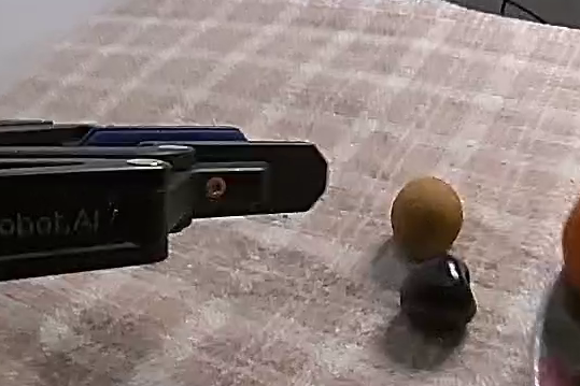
[request] Considering only the image's vertical axis, to reach the yellow-green fruit at (424, 213), which way does the small dark fruit at (436, 296) need to move?
[reply] up
[request] Check this for me: is the small dark fruit at (436, 296) narrower than 6 centimeters? True or false?
[reply] True.
